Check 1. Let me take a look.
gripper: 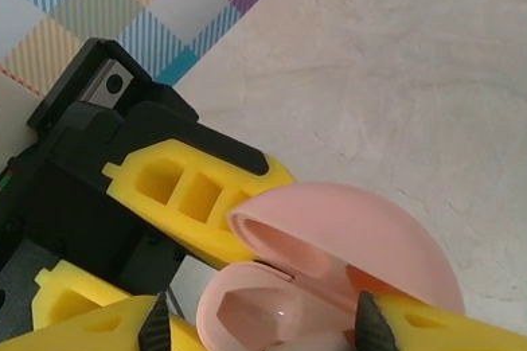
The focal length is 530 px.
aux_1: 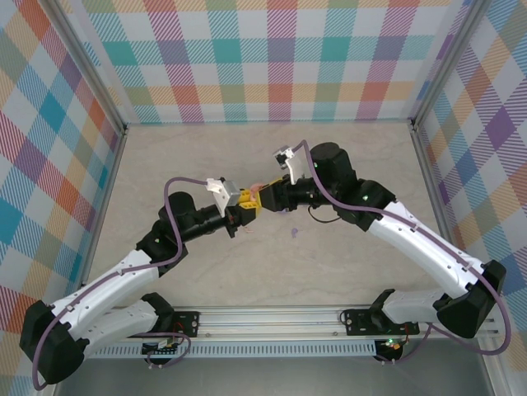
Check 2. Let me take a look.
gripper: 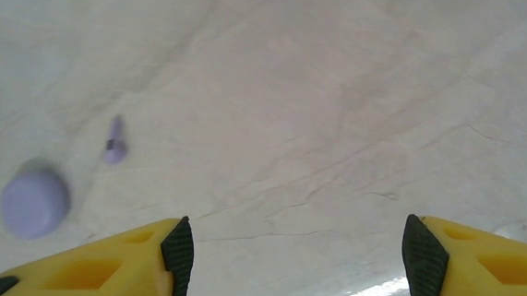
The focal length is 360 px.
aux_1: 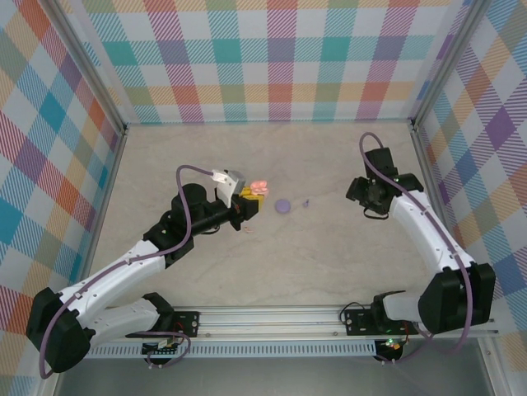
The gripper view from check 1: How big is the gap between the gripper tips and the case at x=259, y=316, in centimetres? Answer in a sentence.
The fingertips are 1.3 centimeters from the case at x=259, y=316.

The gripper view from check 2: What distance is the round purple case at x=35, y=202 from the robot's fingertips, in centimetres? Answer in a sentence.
The gap is 25.6 centimeters.

